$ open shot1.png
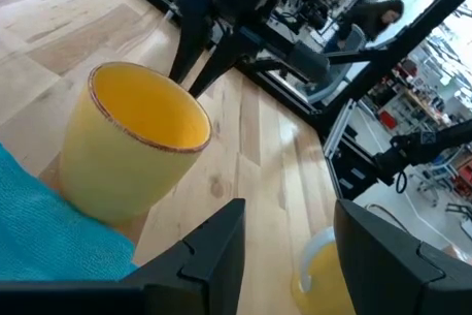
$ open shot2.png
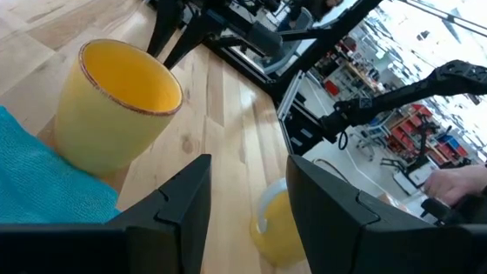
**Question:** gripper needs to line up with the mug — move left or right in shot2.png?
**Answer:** left

